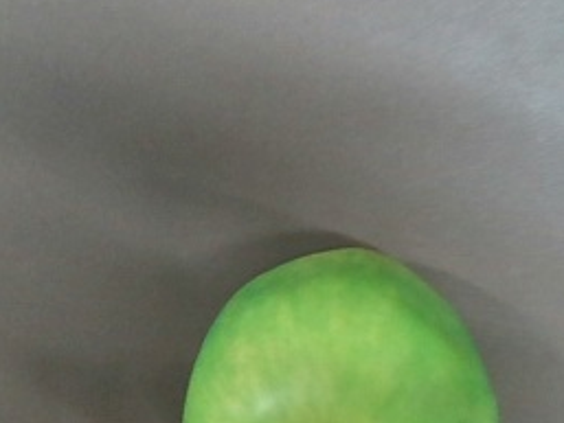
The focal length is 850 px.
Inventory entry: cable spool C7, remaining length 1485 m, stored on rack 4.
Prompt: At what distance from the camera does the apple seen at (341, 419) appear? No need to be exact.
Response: 7 in

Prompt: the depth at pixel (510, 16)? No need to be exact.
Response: 9 in

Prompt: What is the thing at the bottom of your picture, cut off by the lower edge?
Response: It is a smooth, rounded green object that looks like a fruit.

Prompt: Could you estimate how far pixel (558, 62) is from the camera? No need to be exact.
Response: 9 in

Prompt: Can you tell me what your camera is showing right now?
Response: A rounded, fruit-like green object is partly in view against a plain grey surface with soft shadows.

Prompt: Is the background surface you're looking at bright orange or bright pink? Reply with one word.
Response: Grey

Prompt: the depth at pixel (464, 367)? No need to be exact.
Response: 8 in

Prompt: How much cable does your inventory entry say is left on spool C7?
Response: Spool C7 has 1485 m of cable left.

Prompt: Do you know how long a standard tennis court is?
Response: A standard tennis court is 23.77 metres long, or 78 feet.

